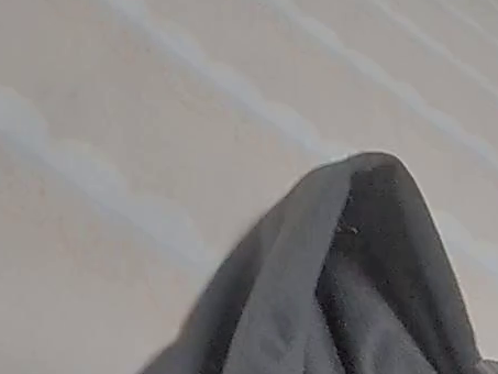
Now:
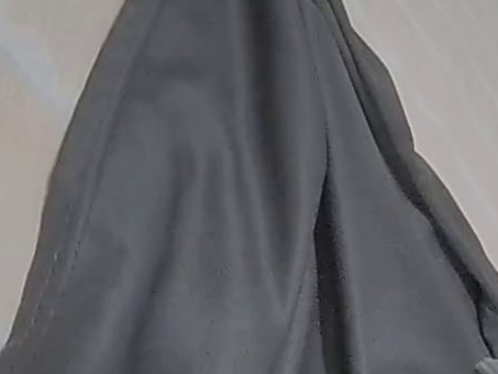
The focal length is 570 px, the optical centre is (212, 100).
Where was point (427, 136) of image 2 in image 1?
out of view
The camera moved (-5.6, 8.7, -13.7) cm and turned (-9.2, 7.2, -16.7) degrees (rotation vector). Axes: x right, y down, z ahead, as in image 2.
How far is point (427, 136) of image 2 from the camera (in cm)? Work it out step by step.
In image 1: out of view, so can't triangulate
Estimated depth ≈ 39.1 cm
